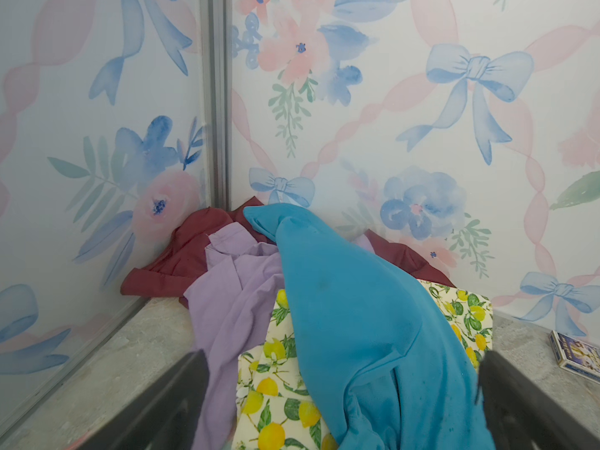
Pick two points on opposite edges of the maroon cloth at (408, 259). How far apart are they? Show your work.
Real size ≈ 17.6 cm
Opposite edges: (365, 234), (454, 287)
Size in pixels = sqrt((454 - 365)^2 + (287 - 234)^2) = 104 px
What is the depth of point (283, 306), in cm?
31.3
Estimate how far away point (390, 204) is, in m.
0.54
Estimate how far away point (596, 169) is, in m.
0.43
